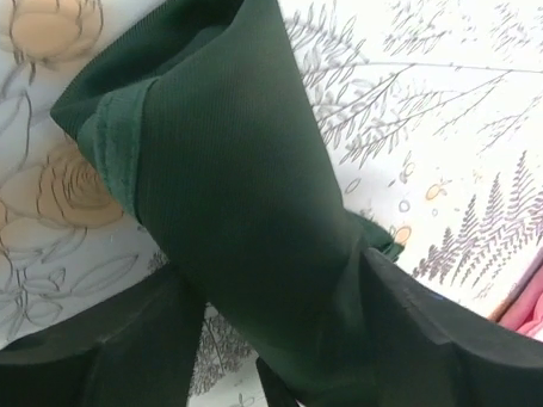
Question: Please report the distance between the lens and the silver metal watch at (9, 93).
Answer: I don't see any silver metal watch in this image.

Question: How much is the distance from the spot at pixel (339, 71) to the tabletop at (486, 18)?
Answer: 0.067 metres

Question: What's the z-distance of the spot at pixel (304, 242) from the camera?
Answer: 0.128 metres

